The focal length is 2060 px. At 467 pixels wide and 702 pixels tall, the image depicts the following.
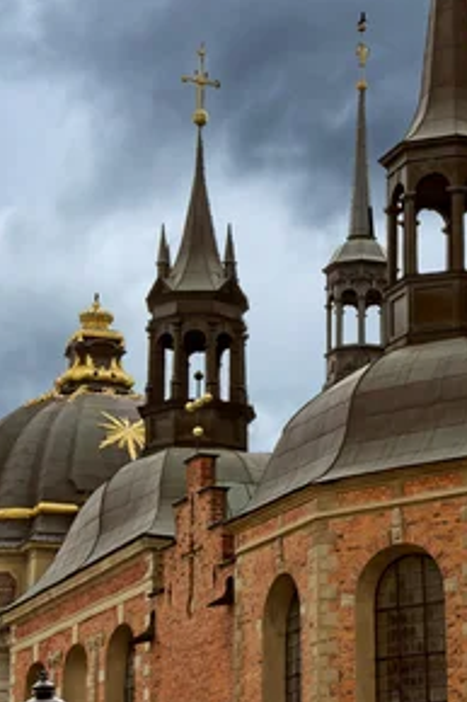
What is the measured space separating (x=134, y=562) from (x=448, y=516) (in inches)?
500

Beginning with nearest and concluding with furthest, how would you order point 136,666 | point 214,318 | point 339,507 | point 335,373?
point 339,507 < point 136,666 < point 214,318 < point 335,373

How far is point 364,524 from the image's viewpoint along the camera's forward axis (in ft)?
110

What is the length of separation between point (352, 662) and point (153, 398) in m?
18.9

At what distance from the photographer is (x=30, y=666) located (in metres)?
49.7

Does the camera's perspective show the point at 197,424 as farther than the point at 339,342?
No

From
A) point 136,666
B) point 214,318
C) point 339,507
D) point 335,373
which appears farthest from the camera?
point 335,373

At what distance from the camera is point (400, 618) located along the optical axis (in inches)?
1297

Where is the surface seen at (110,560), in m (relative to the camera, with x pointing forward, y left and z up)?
(44.90, 2.68, -4.55)

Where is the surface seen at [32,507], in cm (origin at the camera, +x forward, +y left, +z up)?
(6413, 622, -484)

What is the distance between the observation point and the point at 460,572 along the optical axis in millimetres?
32081

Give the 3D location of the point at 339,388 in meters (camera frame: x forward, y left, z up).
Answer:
(36.42, -1.88, -0.66)

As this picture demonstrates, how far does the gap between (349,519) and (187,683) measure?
7832 mm

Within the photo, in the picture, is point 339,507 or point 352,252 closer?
point 339,507

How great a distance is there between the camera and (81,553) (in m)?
48.1

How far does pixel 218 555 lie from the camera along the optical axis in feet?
128

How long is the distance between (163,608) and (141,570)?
173cm

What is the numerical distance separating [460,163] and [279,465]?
6465mm

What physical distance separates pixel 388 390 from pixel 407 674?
197 inches

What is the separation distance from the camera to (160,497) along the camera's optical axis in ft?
149

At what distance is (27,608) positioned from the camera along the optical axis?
49.9 m

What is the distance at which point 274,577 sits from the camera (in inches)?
1397

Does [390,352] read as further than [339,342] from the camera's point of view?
No
